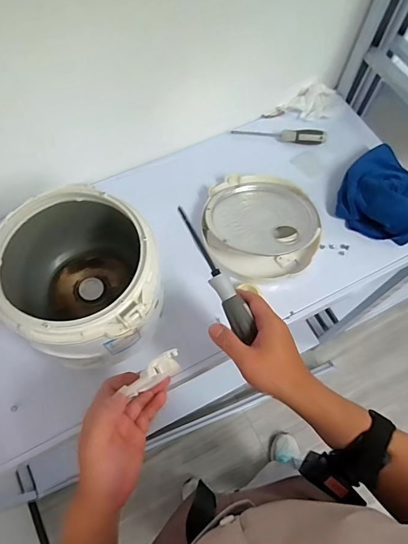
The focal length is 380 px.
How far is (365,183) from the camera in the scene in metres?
0.694

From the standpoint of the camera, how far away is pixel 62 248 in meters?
0.554

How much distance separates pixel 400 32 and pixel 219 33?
356mm

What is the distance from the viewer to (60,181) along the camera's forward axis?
2.621ft

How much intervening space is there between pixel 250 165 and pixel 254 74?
0.602ft

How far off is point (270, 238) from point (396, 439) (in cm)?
34.8

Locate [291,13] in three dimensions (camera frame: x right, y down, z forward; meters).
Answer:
(0.159, -0.471, 0.735)

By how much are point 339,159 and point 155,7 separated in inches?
17.73

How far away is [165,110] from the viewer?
2.707 ft

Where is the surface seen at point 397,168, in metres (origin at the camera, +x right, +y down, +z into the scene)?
(0.353, -0.187, 0.725)

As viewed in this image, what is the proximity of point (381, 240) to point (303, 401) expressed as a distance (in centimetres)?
41.4

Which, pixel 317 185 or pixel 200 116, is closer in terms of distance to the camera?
pixel 317 185

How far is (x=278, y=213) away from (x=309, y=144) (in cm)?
20.2

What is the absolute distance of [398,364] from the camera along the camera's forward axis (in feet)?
5.583

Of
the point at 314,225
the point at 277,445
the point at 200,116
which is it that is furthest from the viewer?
the point at 277,445

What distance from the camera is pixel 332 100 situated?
848 millimetres

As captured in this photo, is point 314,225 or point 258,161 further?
point 258,161

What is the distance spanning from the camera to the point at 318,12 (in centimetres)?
73.1

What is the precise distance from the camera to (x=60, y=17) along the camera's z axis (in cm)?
69.9

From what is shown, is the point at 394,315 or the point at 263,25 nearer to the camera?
the point at 263,25

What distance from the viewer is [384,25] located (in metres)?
0.762

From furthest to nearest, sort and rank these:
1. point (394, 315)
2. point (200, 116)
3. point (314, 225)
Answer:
point (394, 315)
point (200, 116)
point (314, 225)

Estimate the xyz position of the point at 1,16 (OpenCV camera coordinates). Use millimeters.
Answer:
(-341, -429, 660)
